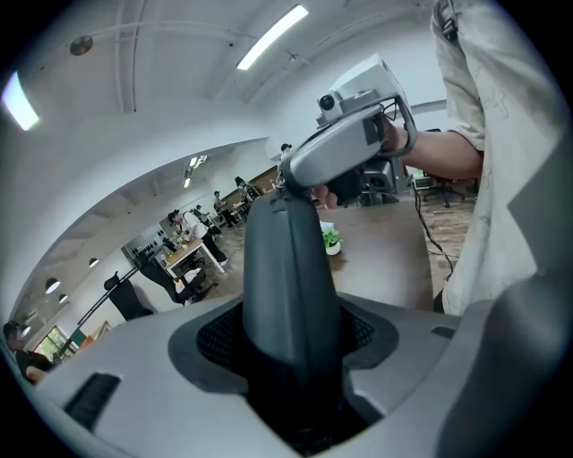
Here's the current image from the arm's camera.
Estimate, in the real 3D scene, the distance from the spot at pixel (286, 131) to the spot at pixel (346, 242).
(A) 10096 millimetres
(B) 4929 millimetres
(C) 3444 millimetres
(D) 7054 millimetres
C
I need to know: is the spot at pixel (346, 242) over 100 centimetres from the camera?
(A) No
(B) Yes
A
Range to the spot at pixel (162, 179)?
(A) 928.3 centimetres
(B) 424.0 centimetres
B
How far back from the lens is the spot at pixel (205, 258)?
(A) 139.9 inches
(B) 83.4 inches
A
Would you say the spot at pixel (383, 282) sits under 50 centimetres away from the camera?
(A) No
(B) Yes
B
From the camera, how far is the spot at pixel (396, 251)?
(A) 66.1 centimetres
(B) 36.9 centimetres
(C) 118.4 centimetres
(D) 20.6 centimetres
B
